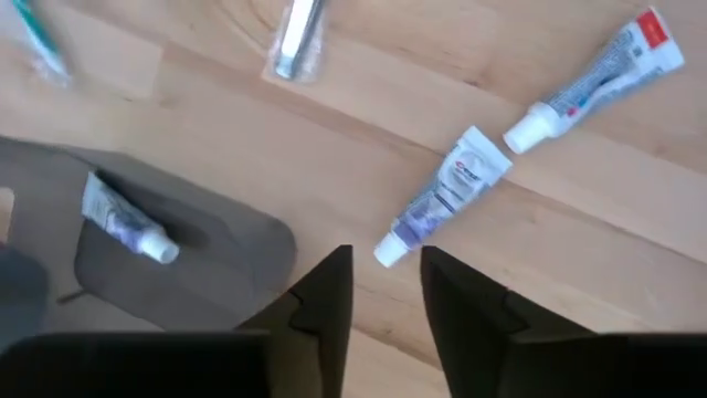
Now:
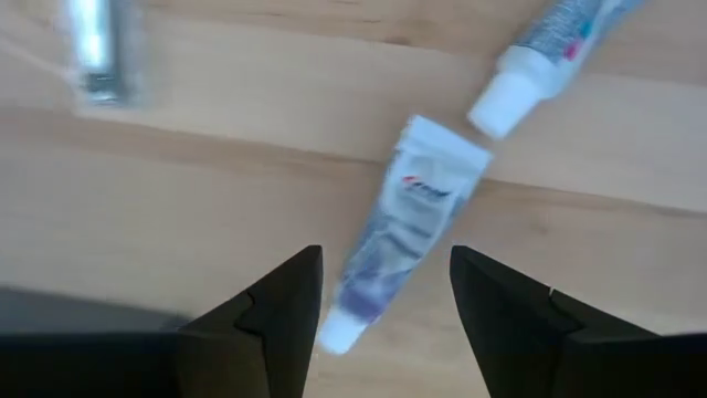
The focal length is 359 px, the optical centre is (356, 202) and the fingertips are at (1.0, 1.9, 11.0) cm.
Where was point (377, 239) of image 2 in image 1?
[429, 196]
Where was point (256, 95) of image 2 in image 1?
[378, 95]
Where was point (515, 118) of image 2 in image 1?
[530, 144]
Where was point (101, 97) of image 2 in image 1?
[281, 71]
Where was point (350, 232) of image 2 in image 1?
[410, 192]
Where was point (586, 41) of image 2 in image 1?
[581, 109]
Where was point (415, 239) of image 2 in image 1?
[454, 200]
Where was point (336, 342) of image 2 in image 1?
[385, 258]
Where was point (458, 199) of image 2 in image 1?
[486, 184]
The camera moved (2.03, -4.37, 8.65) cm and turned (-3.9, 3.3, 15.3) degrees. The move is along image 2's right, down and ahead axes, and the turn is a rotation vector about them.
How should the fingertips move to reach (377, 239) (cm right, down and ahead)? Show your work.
Match in image 1: (429, 196)
Lens distortion: small
Corrected for the turn = (429, 196) rotated by (3.9, -3.3, -15.3) degrees = (401, 156)
Disparity in y = 156 - 239 = -83 px
Pixels from centre = 156 - 202 = -46 px
Depth = (focal length * move down - pixels from centre * move ahead) / disparity = (359 * (-4.37) - (-46) * 8.65) / (-83) = (-1568.83 - (-397.9)) / (-83) = -1170.93 / (-83) = 14.1 cm
Right of the camera = (x - centre x) * depth / focal length = (377 - 356) * 14.1 / 359 = 0.8 cm
Down from the camera = (y - centre y) * depth / focal length = (239 - 202) * 14.1 / 359 = 1.5 cm
Offset = (right, down, depth) - fingertips = (0.8, 1.5, 14.1) - (1.0, 1.9, 11.0) = (-0.2, -0.4, 3.1) cm
Between the fingers? no
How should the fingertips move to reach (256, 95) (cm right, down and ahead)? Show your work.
Match in image 1: (378, 95)
Lens distortion: small
Corrected for the turn = (378, 95) rotated by (3.9, -3.3, -15.3) degrees = (325, 69)
Disparity in x = 325 - 256 = 69 px
Pixels from centre = 325 - 356 = -31 px
Depth = (focal length * move right - pixels from centre * move ahead) / disparity = (359 * 2.03 - (-31) * 8.65) / 69 = (728.77 - (-268.15)) / 69 = 996.92 / 69 = 14.4 cm
Right of the camera = (x - centre x) * depth / focal length = (256 - 356) * 14.4 / 359 = -4.0 cm
Down from the camera = (y - centre y) * depth / focal length = (95 - 202) * 14.4 / 359 = -4.3 cm
Offset = (right, down, depth) - fingertips = (-4.0, -4.3, 14.4) - (1.0, 1.9, 11.0) = (-5.0, -6.2, 3.4) cm
Between the fingers? no
